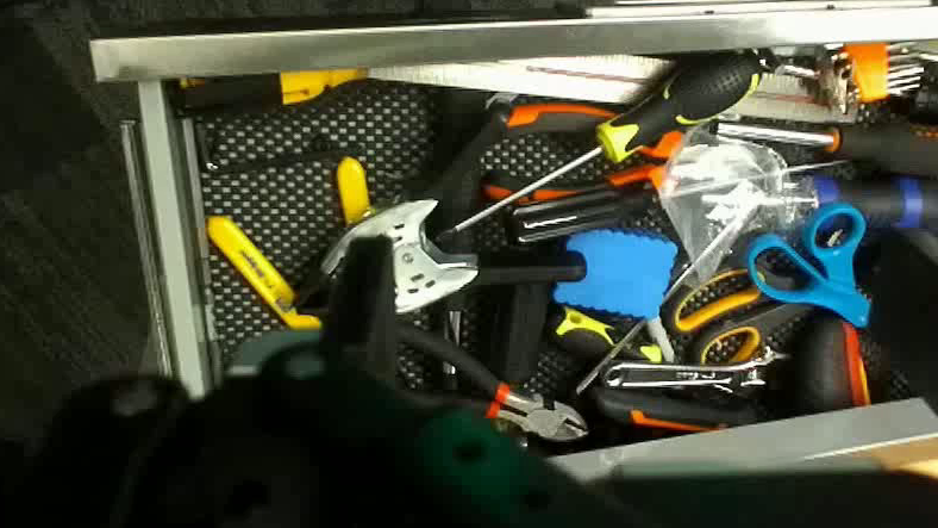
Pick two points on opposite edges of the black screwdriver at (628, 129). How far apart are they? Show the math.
Actual size ~ 20.1 cm
Edge pixels: (437, 239), (761, 54)
Size in the image = sqrt((761 - 437)**2 + (239 - 54)**2) = 373 px
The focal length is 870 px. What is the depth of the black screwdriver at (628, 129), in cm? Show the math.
Depth = focal length * actual size / size in the image = 870 * 20.1 / 373 = 46.9 cm
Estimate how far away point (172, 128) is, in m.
0.398
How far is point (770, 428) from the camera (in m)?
0.513
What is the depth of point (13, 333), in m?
1.198
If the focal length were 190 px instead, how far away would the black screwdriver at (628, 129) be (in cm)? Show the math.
Depth = focal length * actual size / size in the image = 190 * 20.1 / 373 = 10.2 cm
